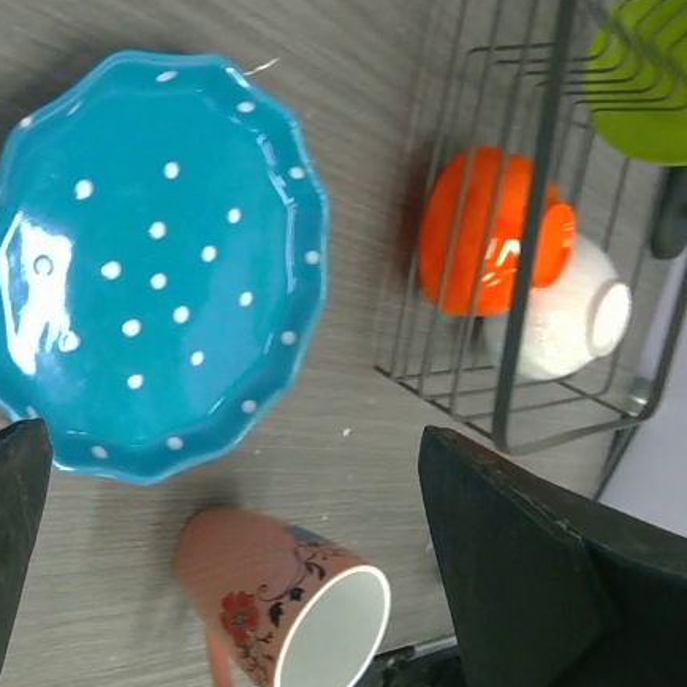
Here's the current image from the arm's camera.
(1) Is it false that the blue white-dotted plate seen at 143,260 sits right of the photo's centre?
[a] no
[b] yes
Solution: b
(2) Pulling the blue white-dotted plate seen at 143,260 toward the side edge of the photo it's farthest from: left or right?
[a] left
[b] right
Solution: b
